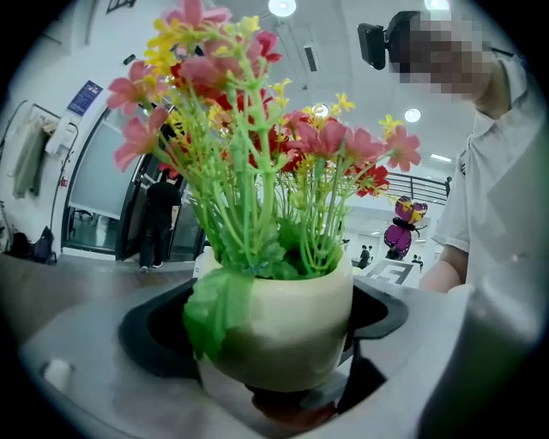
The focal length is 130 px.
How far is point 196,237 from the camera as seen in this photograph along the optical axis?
2.562 meters

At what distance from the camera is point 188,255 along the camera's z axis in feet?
7.973

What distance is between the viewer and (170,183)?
190.2 cm

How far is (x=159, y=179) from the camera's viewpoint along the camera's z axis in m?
1.751

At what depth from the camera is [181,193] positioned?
6.955ft

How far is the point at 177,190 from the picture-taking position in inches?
79.62

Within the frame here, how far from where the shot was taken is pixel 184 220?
2.251m
